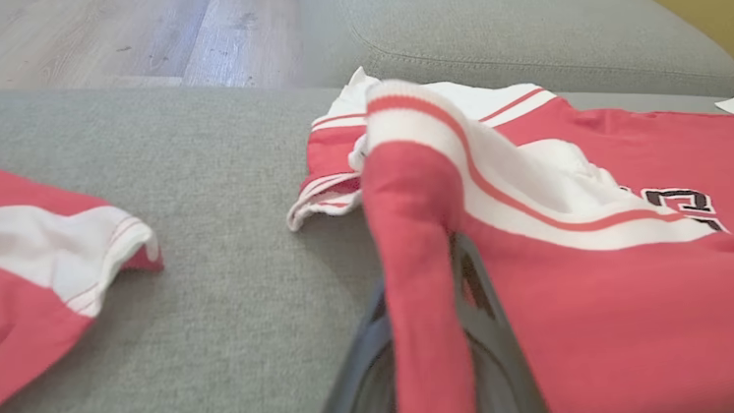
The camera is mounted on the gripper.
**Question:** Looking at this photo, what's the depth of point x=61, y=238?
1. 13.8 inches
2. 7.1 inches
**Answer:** 2.

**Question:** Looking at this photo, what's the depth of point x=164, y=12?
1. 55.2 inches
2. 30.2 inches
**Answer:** 1.

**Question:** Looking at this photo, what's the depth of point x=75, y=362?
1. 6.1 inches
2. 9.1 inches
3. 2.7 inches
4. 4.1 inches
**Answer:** 1.

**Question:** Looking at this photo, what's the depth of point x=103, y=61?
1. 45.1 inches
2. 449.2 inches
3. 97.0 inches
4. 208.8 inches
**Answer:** 1.

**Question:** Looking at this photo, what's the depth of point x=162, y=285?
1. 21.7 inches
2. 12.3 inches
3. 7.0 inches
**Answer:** 3.

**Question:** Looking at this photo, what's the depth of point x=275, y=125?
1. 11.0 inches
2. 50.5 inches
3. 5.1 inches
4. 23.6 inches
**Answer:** 1.

